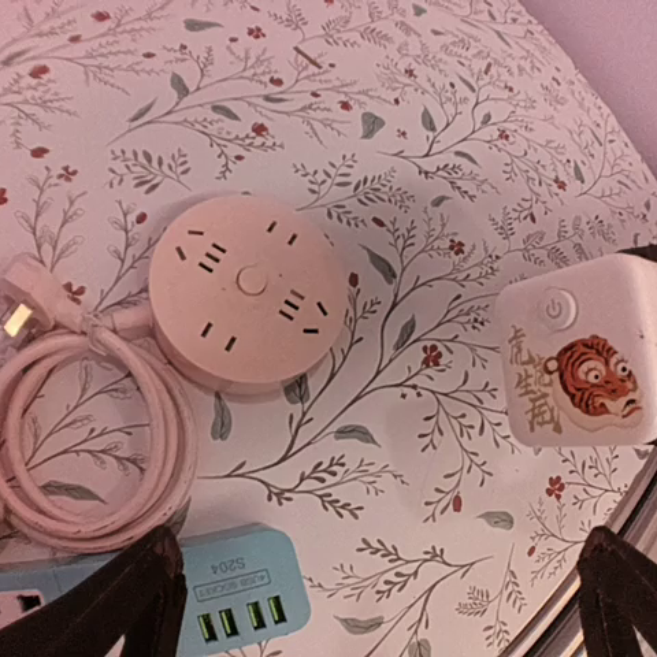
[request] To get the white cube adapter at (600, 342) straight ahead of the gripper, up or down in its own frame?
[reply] Up.
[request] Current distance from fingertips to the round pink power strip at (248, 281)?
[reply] 15.7 centimeters.
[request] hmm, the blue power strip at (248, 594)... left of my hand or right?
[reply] Left.
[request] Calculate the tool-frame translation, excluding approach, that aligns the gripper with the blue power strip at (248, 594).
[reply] Left 5.5 centimeters, down 8.7 centimeters.
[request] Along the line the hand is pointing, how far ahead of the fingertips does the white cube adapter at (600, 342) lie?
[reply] 5.0 centimeters.
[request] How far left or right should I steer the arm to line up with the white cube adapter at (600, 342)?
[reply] Right 6.4 centimeters.
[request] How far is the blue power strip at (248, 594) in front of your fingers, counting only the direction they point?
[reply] 4.2 centimeters.
